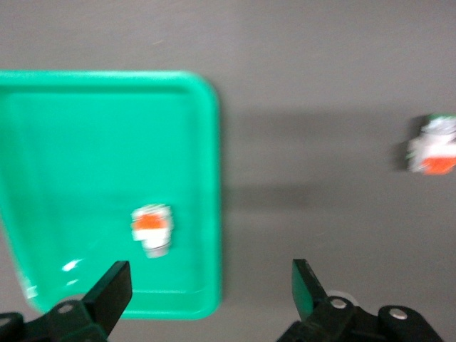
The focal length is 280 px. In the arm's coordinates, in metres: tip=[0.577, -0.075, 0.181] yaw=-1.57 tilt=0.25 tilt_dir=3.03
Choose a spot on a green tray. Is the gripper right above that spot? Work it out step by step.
Green tray: at (98, 145)
Where the gripper would land: (225, 174)
Gap right in the picture ≈ -0.151 m
Gap up in the picture ≈ 0.038 m
Picture right, in the arm's axes = (cos(yaw), sin(yaw)) = (cos(-1.57), sin(-1.57)) = (0.001, -1.000)
Picture up, in the arm's axes = (-sin(yaw), cos(yaw)) = (1.000, 0.001)
Move = gap right × picture right + gap up × picture up = -0.151 × (0.001, -1.000) + 0.038 × (1.000, 0.001) = (0.038, 0.151) m
Target = tip + move = (0.577, -0.075) + (0.038, 0.151) = (0.615, 0.076) m
Distance to move = √(0.038² + 0.151²) = 0.156 m
Lined up (within 0.02 m)? 0.156 ≥ 0.02, so no
